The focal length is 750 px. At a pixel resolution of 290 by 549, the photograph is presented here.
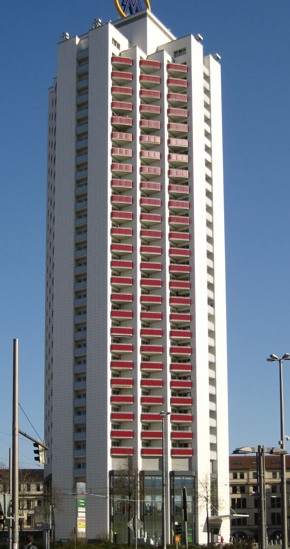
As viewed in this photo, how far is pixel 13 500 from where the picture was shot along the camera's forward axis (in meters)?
29.9

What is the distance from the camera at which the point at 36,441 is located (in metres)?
35.8

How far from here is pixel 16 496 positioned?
98.3ft

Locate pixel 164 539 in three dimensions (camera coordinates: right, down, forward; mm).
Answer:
(1927, 26837, 75763)

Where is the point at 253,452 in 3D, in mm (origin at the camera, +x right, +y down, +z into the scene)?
(4216, 6905, 28938)

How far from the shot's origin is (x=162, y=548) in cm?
7570

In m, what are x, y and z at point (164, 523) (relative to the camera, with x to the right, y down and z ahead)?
(1.72, 22.46, 67.49)

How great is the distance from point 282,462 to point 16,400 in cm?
2976

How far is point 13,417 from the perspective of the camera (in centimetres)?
3019

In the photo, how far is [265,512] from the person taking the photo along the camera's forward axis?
28.3 metres

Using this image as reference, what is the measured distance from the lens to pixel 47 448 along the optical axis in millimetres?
37442

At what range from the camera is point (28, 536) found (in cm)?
2826

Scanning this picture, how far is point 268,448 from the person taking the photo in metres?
30.1
